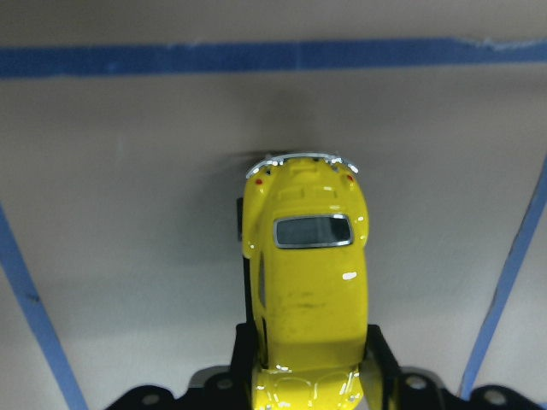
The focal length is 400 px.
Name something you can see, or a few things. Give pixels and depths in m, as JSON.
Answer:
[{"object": "car", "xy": [307, 273], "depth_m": 0.128}]

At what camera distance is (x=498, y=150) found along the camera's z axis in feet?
0.59

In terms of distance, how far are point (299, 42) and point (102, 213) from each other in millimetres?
109

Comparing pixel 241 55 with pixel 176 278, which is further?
pixel 176 278

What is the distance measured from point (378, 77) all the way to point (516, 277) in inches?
5.81

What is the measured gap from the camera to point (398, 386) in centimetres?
11.1

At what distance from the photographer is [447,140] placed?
175mm

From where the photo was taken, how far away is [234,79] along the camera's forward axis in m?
0.15

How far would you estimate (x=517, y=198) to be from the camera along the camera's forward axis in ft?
0.64

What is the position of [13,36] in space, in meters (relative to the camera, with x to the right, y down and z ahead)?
(-0.090, -0.058, 0.135)

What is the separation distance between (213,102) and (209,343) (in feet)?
0.44

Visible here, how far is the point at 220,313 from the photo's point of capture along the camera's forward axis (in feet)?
0.69

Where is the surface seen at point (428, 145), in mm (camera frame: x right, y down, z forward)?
(68, -27, 176)

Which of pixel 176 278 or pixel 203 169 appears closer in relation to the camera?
pixel 203 169

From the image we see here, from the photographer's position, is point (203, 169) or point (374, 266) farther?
point (374, 266)

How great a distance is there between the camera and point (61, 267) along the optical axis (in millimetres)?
183

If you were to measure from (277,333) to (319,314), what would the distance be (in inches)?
0.59

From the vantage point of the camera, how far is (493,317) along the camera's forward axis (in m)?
0.24
